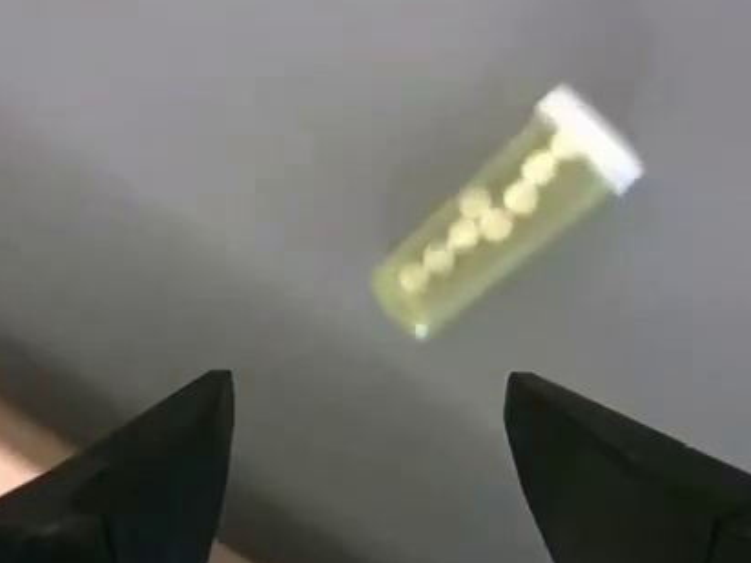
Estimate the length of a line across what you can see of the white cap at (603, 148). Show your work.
Physical span ~ 2.9 cm
Opposite edges: (550, 93), (635, 181)
Apparent span = sqrt((635 - 550)**2 + (181 - 93)**2) = 122 px
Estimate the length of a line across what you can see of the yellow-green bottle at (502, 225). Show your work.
Physical span ~ 7.2 cm
Opposite edges: (403, 325), (606, 122)
Apparent span = sqrt((606 - 403)**2 + (325 - 122)**2) = 287 px
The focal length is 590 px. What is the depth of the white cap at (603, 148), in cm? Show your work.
Distance from the camera = focal length * physical span / apparent span = 590 * 2.9 / 122 = 14.0 cm
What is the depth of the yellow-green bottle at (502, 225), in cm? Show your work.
Distance from the camera = focal length * physical span / apparent span = 590 * 7.2 / 287 = 14.8 cm
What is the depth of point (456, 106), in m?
0.15
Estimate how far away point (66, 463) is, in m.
0.07
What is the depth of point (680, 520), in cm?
6.2
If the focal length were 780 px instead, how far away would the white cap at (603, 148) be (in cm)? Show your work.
Distance from the camera = focal length * physical span / apparent span = 780 * 2.9 / 122 = 18.5 cm
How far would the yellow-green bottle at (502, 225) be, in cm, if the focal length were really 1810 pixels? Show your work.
Distance from the camera = focal length * physical span / apparent span = 1810 * 7.2 / 287 = 45.4 cm
